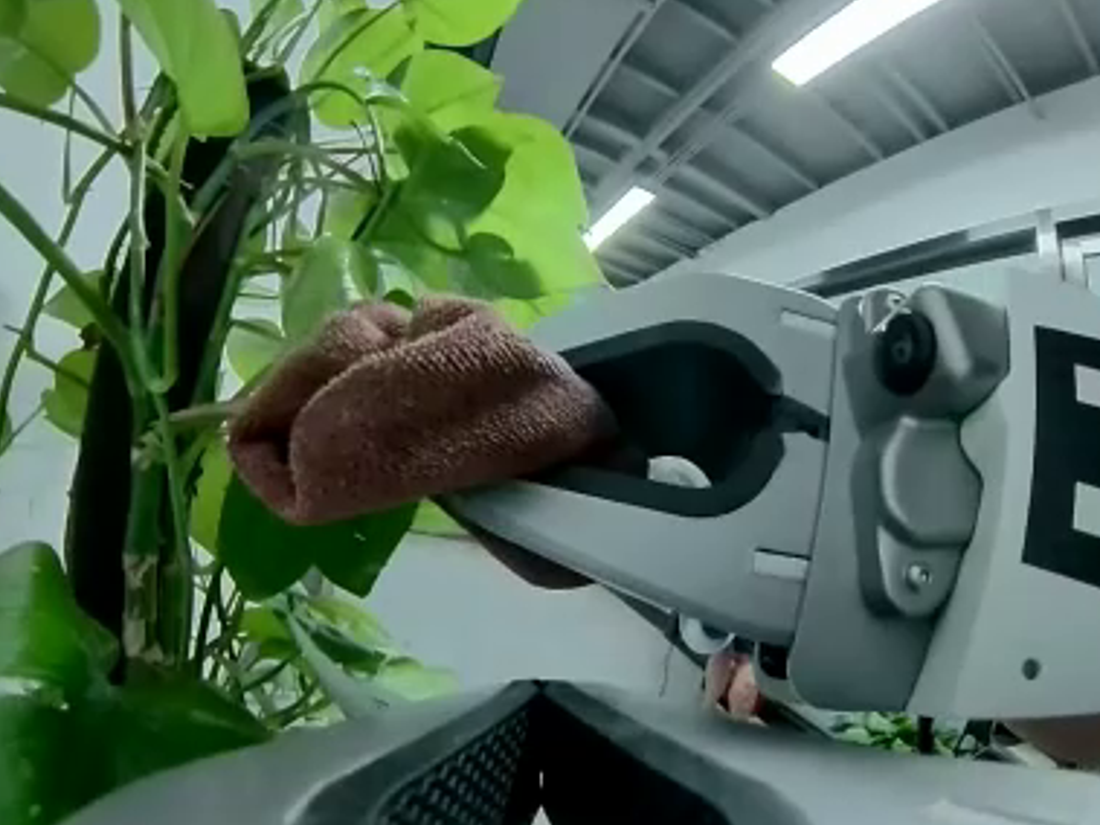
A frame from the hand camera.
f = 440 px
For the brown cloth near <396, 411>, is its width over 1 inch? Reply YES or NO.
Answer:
YES
